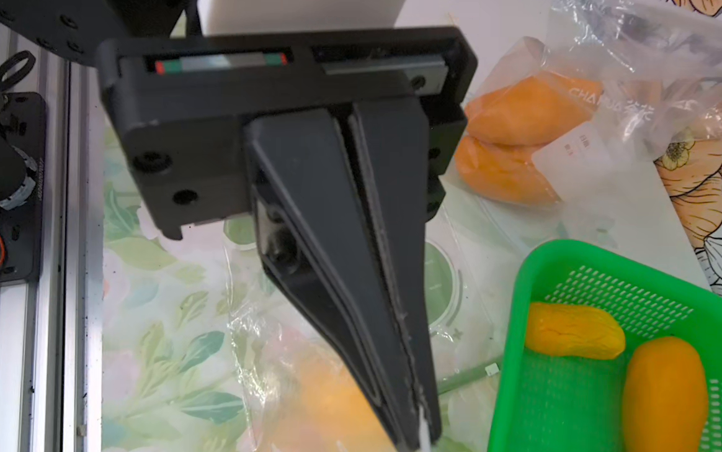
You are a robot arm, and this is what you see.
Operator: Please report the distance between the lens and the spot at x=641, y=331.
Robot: 17.1 inches
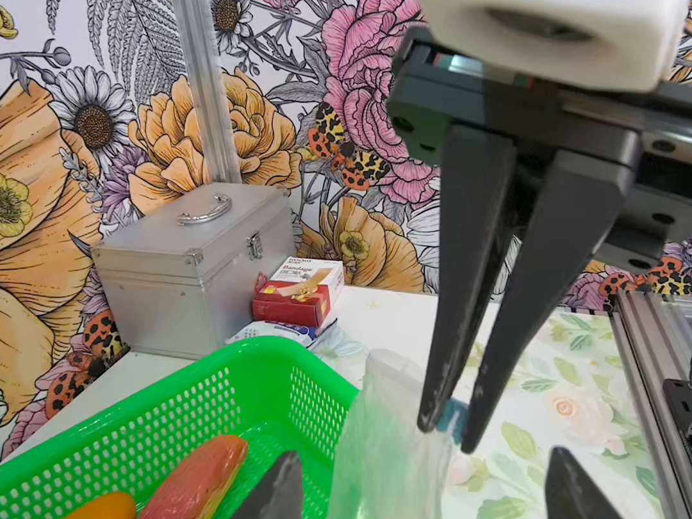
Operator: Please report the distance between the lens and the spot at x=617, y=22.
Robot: 1.7 inches
